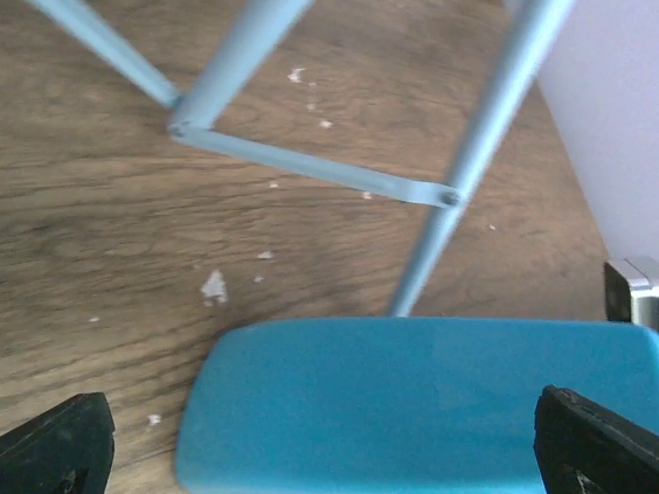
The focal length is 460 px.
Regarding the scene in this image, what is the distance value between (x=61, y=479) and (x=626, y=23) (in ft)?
2.76

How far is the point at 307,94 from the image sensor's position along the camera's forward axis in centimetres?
37.1

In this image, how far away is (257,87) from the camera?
1.114 ft

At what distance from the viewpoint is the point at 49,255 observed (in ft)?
0.71

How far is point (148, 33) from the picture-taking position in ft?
0.97

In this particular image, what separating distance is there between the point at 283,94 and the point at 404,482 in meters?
0.29

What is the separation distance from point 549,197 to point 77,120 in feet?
1.80

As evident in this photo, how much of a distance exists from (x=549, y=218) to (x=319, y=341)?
0.48m

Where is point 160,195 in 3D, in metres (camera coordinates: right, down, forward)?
(-0.098, -0.030, 0.263)

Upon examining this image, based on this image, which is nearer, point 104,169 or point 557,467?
point 557,467

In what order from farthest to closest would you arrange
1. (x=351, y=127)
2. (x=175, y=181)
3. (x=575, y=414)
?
1. (x=351, y=127)
2. (x=175, y=181)
3. (x=575, y=414)

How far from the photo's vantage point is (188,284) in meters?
0.26

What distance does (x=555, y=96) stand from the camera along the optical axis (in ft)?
2.44

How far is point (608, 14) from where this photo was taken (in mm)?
681

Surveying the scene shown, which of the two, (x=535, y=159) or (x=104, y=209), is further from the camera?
(x=535, y=159)

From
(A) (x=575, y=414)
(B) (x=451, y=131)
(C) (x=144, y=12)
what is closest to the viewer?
(A) (x=575, y=414)

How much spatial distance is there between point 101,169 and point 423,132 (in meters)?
0.31

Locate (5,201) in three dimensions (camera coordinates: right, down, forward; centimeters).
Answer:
(-15.4, -2.2, 21.2)

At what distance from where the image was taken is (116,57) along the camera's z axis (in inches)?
7.22

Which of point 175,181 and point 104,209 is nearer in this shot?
point 104,209

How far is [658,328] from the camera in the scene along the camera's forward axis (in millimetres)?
229

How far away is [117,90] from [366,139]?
20.5 centimetres

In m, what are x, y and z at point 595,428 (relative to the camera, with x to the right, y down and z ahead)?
(0.043, 0.030, 0.074)
